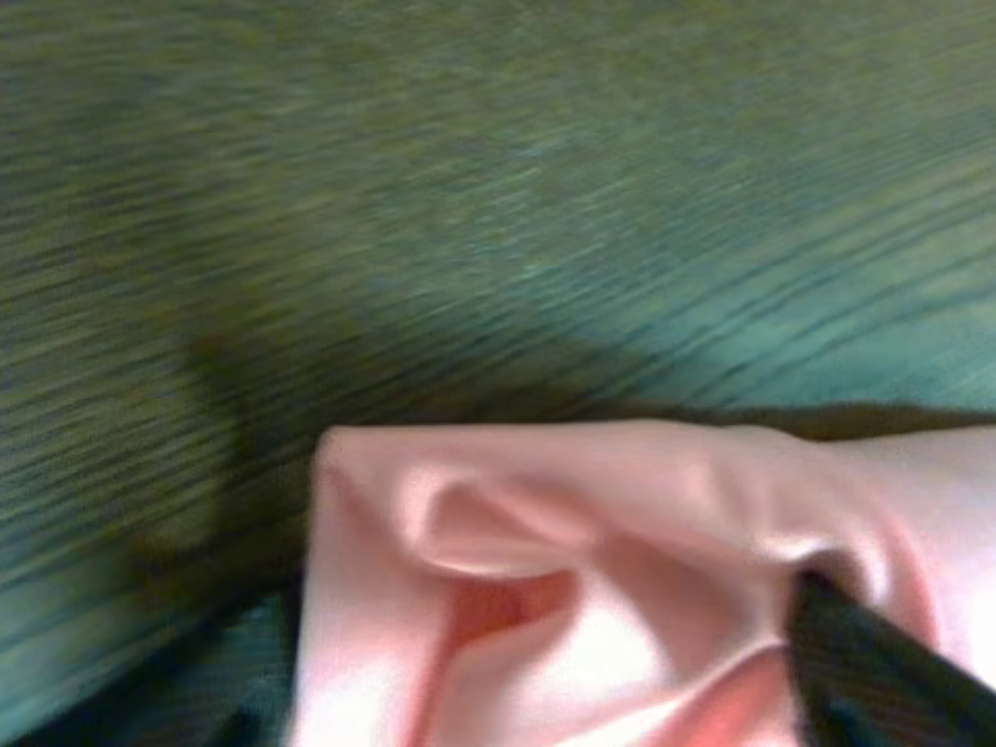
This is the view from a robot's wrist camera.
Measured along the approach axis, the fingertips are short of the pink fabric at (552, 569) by 0.008 m.
